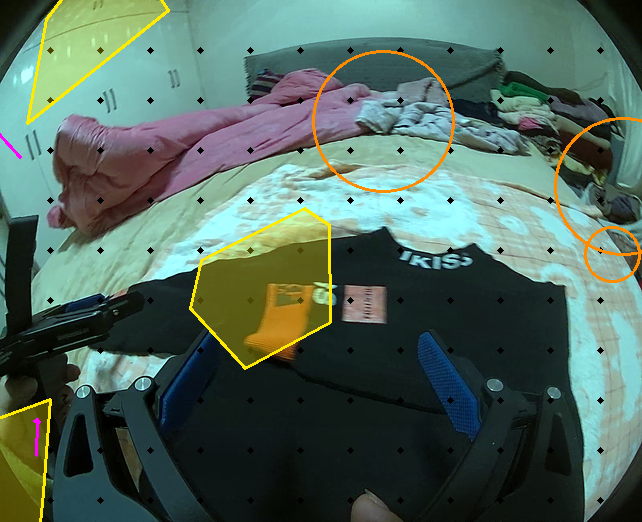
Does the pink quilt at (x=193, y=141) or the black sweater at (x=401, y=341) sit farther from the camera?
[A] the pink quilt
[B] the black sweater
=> [A]
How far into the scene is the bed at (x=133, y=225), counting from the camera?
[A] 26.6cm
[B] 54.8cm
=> [B]
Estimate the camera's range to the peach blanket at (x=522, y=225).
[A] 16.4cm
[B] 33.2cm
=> [B]
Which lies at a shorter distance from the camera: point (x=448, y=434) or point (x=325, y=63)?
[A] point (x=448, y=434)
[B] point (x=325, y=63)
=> [A]
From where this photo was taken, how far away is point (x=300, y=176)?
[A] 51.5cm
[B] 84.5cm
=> [A]
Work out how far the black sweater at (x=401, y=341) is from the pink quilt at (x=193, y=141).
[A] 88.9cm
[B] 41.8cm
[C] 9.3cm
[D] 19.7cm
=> [A]
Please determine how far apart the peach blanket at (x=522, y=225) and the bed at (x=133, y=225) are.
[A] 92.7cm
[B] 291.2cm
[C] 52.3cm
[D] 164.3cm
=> [A]
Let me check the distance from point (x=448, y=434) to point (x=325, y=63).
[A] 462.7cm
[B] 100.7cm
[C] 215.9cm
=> [C]
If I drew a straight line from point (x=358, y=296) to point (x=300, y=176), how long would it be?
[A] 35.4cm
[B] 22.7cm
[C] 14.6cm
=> [A]
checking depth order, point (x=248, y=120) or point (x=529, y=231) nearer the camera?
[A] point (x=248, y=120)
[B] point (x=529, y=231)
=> [B]
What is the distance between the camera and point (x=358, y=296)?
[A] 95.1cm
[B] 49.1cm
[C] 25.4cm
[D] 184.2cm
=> [C]
